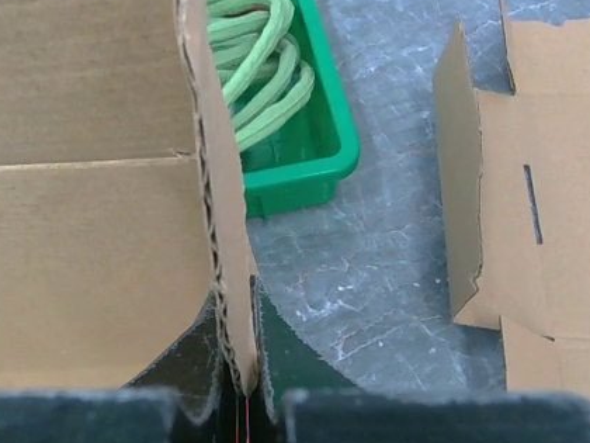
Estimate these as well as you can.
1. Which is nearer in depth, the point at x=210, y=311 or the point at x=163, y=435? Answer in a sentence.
Looking at the point at x=210, y=311 and the point at x=163, y=435, what sits nearer the lens is the point at x=163, y=435.
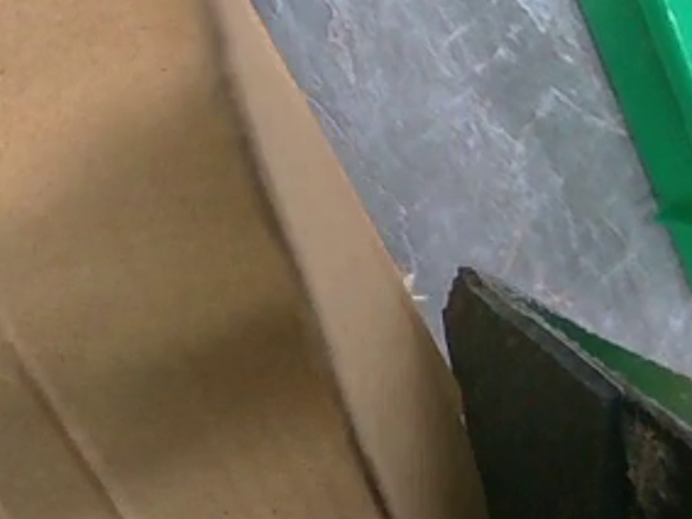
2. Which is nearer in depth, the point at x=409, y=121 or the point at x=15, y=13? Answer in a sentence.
Looking at the point at x=409, y=121 and the point at x=15, y=13, what sits nearer the lens is the point at x=15, y=13.
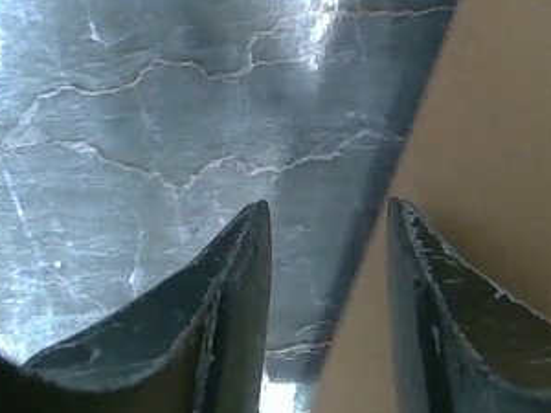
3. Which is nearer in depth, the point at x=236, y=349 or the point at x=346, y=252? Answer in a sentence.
Looking at the point at x=236, y=349 and the point at x=346, y=252, what sits nearer the lens is the point at x=236, y=349.
